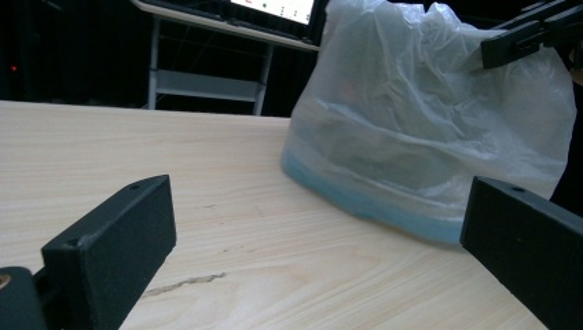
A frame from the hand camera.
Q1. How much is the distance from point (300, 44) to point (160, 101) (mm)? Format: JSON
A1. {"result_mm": 1079}

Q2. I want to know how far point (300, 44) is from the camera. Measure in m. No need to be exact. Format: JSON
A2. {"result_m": 1.80}

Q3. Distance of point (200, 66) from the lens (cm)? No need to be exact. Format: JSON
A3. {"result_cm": 202}

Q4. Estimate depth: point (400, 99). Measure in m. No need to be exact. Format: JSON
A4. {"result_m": 0.28}

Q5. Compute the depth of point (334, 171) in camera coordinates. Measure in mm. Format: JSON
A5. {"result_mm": 331}

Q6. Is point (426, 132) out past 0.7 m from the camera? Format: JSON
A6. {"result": false}

